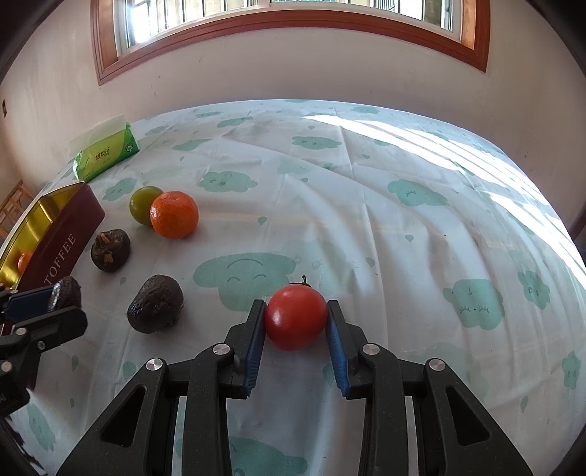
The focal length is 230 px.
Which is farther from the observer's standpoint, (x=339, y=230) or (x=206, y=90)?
(x=206, y=90)

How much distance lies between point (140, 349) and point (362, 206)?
0.20 m

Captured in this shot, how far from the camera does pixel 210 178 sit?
0.23m

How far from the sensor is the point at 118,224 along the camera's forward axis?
18.5 centimetres

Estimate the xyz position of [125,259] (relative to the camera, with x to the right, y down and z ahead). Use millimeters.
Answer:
(-142, 10, 151)

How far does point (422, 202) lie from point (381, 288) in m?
0.11

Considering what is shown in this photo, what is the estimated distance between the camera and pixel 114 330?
114mm

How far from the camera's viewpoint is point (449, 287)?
5.27 inches

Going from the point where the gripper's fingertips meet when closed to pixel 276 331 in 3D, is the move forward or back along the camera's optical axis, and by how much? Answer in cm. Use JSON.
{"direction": "back", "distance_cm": 3.0}

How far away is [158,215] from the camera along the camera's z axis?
5.81 inches

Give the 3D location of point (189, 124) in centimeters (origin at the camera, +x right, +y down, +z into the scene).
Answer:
(-21.2, -25.0, 37.2)

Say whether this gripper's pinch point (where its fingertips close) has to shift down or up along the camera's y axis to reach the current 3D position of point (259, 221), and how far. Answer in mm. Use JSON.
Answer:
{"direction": "up", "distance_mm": 58}

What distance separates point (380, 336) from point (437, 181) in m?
0.21

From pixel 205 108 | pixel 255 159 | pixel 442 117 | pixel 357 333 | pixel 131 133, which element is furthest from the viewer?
pixel 442 117

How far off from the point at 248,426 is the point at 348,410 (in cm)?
5.2

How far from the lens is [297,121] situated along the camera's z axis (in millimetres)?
337

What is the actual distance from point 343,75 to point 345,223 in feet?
2.12

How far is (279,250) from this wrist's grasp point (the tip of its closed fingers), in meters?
0.05

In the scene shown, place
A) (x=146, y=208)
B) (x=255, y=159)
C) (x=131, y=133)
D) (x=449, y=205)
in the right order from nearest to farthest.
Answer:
(x=146, y=208) → (x=449, y=205) → (x=255, y=159) → (x=131, y=133)

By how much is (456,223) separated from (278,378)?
0.20 m

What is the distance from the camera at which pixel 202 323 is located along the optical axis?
12.4cm

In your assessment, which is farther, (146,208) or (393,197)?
(393,197)

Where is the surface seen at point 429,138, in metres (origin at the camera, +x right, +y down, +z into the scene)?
(0.250, -0.202, 0.325)

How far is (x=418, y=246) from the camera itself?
157mm

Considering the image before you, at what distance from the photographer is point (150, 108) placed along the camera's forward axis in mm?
645

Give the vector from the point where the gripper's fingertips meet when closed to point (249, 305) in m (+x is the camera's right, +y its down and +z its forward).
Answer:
(-0.028, -0.002, 0.003)

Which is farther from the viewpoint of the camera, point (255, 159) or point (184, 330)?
point (255, 159)
